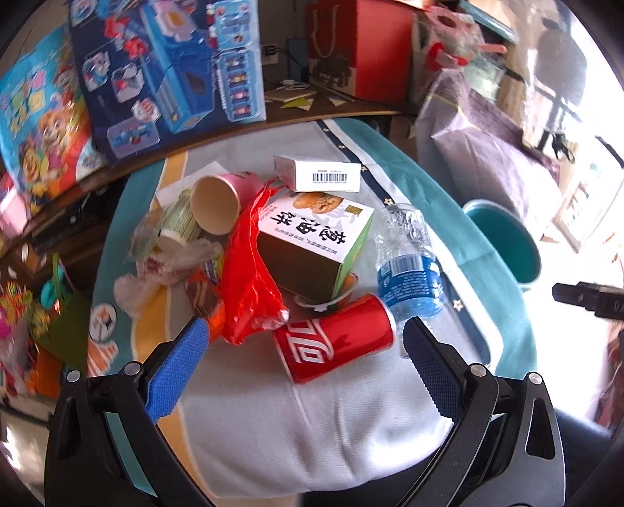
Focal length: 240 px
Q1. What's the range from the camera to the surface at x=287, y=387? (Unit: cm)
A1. 19.5 cm

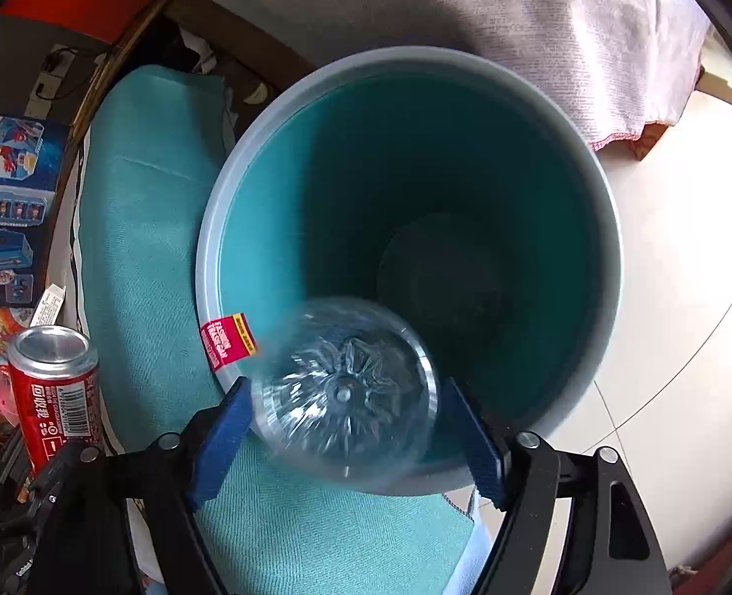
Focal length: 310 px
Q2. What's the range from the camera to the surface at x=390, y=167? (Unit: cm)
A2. 23.0 cm

